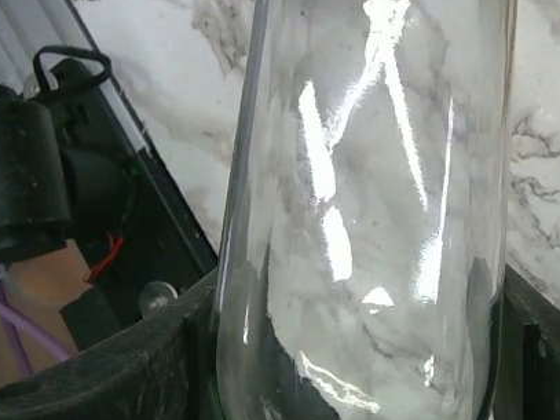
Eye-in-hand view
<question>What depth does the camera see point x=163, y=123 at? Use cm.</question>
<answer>44.3 centimetres</answer>
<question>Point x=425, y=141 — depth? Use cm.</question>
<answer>11.1 centimetres</answer>
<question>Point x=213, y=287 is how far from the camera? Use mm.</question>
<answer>126 millimetres</answer>
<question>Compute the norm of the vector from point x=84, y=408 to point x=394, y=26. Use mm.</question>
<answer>84 millimetres</answer>
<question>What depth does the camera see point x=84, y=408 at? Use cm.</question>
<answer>7.1 centimetres</answer>
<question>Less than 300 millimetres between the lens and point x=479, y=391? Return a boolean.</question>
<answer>True</answer>
